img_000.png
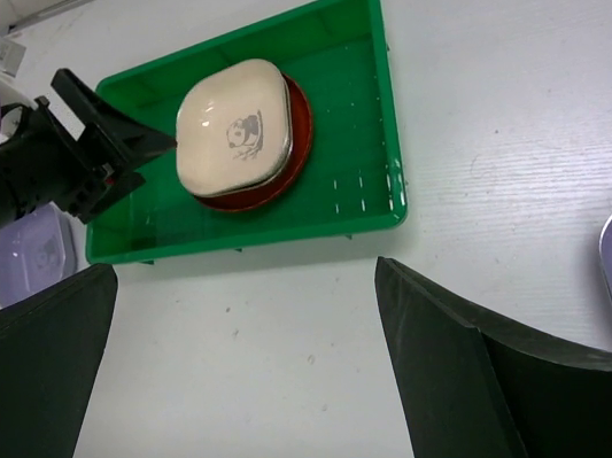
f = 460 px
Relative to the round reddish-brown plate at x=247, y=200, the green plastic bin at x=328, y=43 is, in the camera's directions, 9 centimetres to the right, 18 centimetres up and 2 centimetres forward.
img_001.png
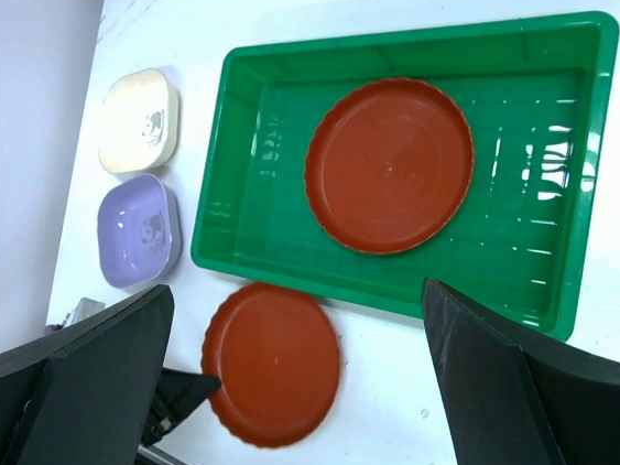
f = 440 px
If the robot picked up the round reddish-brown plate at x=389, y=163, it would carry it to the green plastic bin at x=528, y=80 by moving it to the right in the frame.
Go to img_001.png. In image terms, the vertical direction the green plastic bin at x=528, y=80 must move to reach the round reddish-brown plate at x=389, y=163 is down.
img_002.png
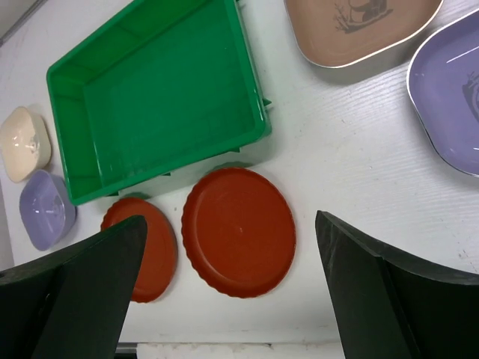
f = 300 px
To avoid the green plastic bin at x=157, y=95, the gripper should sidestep right.
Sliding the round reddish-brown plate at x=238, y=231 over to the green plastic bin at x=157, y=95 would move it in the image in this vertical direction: up.
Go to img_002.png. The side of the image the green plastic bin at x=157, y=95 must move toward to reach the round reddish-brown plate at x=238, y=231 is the right.
